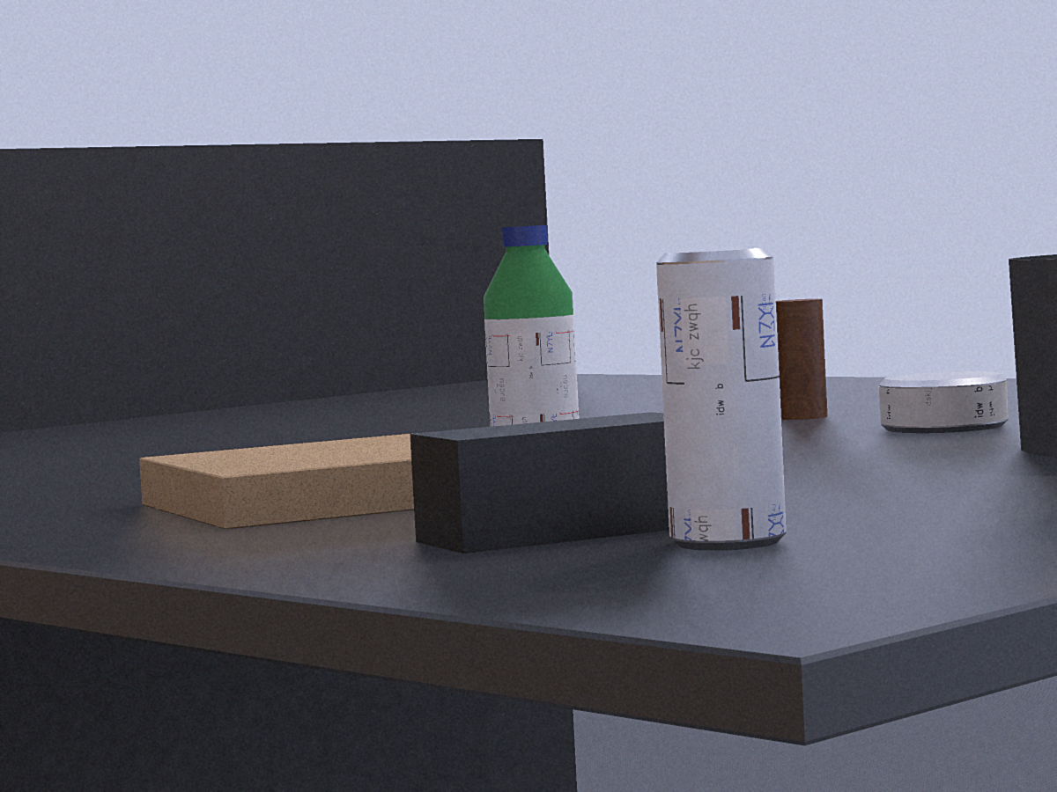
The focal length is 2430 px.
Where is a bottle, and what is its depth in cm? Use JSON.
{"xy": [529, 334], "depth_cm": 160.7}
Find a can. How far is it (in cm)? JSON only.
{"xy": [943, 402], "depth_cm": 159.9}
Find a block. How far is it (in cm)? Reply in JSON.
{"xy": [540, 482], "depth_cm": 114.1}
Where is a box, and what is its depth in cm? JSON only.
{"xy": [283, 482], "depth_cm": 128.4}
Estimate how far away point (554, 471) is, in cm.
114.4
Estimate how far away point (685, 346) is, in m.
1.085
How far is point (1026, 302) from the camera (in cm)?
142.5
